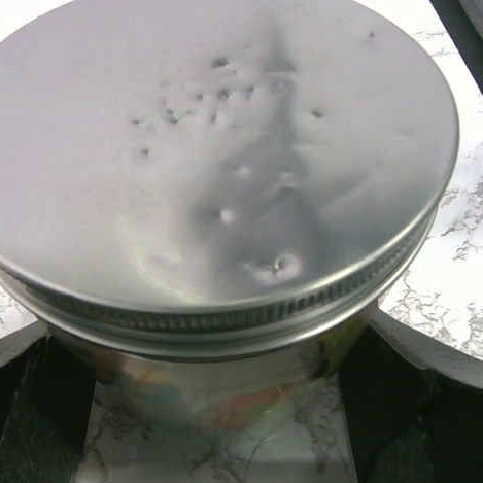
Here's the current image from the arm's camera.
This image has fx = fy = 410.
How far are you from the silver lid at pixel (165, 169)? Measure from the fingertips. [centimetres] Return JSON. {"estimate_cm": 10}
